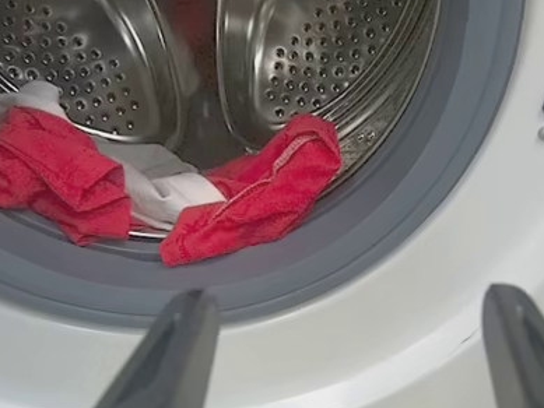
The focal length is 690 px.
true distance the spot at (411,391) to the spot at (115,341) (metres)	0.177
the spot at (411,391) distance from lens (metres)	0.406
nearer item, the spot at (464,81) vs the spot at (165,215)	spot at (464,81)
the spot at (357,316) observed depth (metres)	0.390
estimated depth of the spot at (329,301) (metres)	0.383
